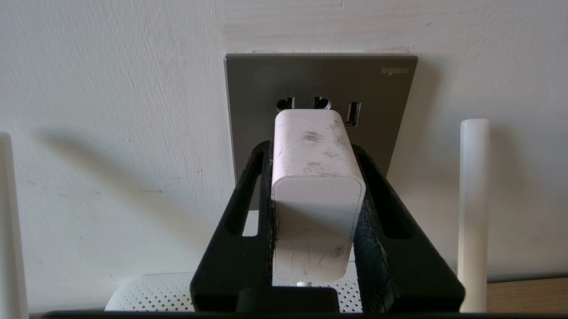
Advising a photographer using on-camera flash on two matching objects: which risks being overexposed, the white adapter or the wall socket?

the white adapter

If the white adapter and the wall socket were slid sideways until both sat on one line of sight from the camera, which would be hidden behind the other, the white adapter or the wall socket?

the wall socket

